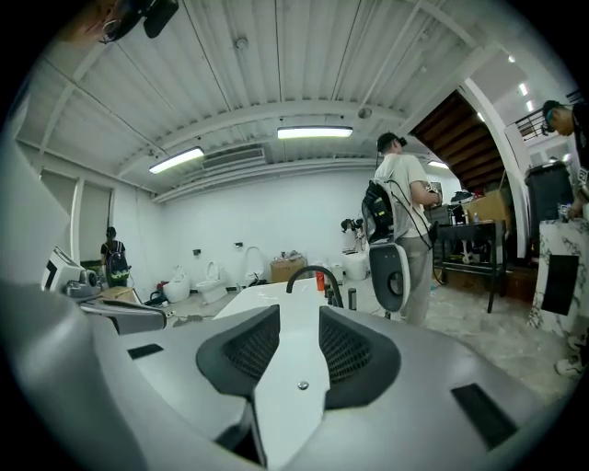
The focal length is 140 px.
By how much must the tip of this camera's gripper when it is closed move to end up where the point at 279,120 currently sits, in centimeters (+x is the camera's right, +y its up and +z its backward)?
(-26.8, 255.2, -239.9)

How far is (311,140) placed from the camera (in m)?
3.328

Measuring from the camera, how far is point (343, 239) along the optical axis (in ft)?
13.606

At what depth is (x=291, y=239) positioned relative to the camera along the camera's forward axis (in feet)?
13.553

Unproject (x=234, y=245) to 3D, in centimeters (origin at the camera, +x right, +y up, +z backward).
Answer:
(-179.5, -31.7, -413.0)

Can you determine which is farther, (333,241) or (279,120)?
(333,241)

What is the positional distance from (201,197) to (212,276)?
2673 mm

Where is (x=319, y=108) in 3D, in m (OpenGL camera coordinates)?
(0.528, 2.415, -2.070)

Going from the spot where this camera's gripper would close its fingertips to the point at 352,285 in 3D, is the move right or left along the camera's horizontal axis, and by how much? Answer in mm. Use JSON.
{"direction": "right", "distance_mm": 1462}

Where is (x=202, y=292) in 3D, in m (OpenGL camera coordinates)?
(-2.268, -1.457, -3.045)

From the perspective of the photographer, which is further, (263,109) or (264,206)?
(264,206)

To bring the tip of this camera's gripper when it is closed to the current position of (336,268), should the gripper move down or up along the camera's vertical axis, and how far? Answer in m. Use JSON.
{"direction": "down", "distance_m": 0.768}

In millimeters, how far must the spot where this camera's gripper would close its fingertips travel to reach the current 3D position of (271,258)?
4103

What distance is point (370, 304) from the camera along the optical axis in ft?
7.011

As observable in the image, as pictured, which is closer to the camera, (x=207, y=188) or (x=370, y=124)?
(x=370, y=124)

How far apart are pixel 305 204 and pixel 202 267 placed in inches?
154.01

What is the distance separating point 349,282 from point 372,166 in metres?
3.899

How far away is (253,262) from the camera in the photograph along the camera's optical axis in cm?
382.6

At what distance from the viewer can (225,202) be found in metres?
4.173

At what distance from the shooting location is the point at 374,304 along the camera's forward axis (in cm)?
213.0

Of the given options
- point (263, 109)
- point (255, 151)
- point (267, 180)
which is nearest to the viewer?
point (263, 109)

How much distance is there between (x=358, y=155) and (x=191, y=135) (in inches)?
185.22

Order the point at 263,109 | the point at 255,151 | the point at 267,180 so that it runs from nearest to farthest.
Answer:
the point at 263,109, the point at 255,151, the point at 267,180

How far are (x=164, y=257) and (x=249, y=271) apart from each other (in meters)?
3.340

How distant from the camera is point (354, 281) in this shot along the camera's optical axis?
11.021ft

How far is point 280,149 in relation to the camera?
359.0cm

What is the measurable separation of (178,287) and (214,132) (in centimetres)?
433.7
